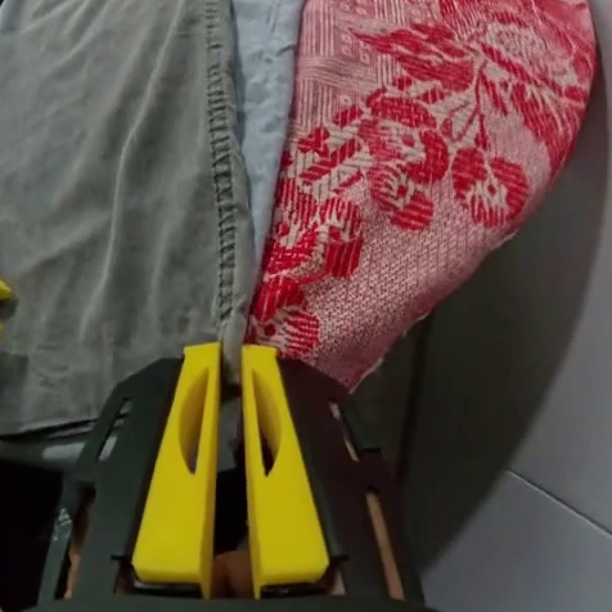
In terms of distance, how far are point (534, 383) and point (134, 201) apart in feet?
1.977

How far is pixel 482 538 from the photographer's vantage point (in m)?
0.557

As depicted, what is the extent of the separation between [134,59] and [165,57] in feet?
0.139

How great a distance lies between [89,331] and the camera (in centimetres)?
26.2

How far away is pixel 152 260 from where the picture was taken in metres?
0.268

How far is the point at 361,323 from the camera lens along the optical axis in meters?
0.260

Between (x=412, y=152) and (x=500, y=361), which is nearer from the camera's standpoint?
(x=412, y=152)

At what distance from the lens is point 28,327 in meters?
0.266

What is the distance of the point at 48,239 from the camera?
28.1cm

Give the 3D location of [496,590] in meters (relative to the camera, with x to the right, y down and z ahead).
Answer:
(0.362, 0.465, 0.458)

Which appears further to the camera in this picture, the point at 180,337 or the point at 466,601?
the point at 466,601

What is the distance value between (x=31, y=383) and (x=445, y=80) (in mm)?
465

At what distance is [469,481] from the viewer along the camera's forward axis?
2.174 ft

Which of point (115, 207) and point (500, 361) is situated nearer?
point (115, 207)

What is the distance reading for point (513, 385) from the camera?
578mm

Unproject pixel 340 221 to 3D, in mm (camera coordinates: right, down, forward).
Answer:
(27, -63, 272)

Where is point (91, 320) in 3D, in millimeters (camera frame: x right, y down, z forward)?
(-176, 8, 263)

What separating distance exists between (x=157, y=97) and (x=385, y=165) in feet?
0.705

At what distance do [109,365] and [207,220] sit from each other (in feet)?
0.460

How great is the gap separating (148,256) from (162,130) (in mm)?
119

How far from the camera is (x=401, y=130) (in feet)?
0.928
